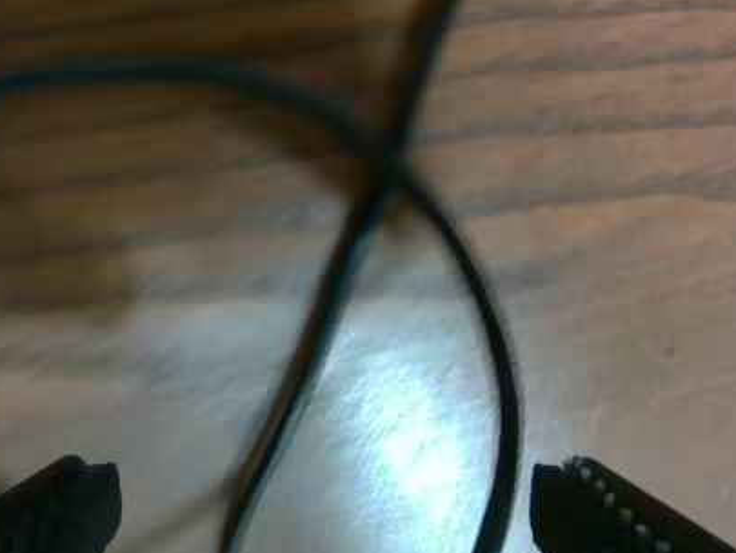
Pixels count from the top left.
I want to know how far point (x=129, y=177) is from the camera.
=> About 11.2 cm.
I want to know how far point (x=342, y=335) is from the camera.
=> About 13.4 cm.
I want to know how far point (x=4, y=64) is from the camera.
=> About 10.1 cm.
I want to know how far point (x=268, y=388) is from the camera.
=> About 13.4 cm.
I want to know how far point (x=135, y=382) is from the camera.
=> About 12.7 cm.
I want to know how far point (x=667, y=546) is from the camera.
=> About 6.9 cm.
